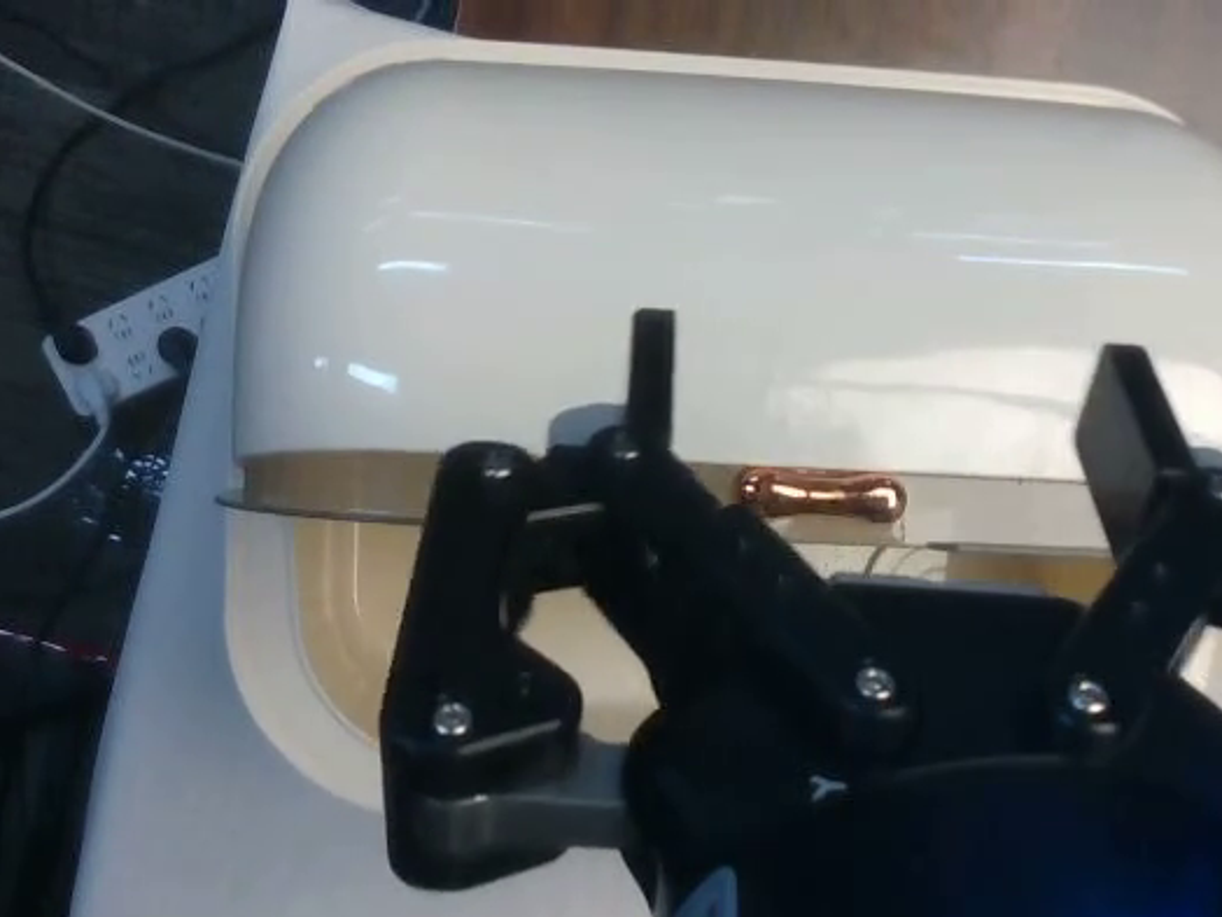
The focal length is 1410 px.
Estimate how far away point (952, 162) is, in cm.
39.7
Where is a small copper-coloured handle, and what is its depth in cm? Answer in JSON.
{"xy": [777, 491], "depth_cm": 35.5}
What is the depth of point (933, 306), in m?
0.383
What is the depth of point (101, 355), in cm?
141.2
